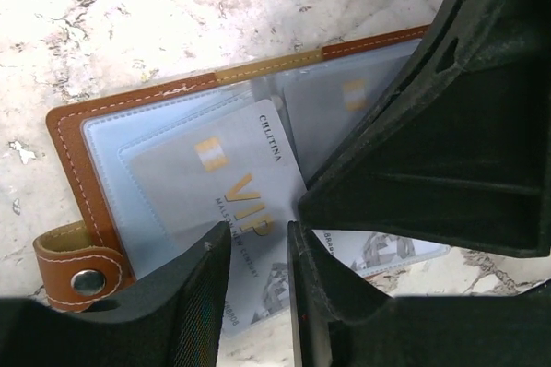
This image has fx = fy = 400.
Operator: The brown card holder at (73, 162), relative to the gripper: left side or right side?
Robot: left
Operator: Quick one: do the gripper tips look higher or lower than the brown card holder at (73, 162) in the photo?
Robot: lower
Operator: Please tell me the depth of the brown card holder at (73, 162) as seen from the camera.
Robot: roughly 5.4in
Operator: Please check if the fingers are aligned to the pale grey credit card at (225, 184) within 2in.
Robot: yes
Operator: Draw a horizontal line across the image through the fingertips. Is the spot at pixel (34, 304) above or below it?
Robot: below
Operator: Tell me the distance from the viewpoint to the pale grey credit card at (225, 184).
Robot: roughly 5.8in
